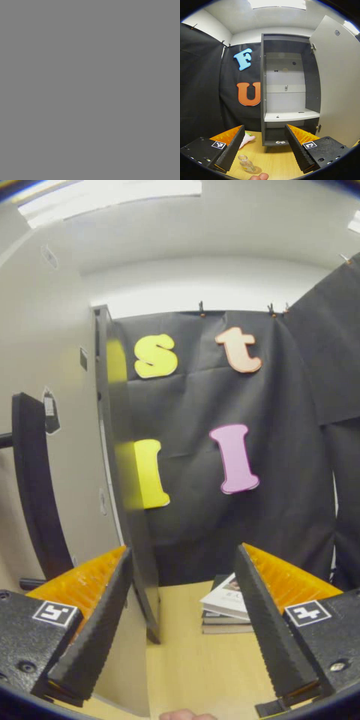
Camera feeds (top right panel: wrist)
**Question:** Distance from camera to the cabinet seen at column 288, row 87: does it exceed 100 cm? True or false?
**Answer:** False

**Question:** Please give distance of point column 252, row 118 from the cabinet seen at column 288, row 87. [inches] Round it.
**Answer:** 21

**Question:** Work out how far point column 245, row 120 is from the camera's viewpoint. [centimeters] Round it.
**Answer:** 82

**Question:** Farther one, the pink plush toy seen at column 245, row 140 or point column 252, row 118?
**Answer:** point column 252, row 118

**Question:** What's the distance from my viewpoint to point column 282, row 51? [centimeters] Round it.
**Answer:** 65

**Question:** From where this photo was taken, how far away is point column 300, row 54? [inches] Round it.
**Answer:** 27

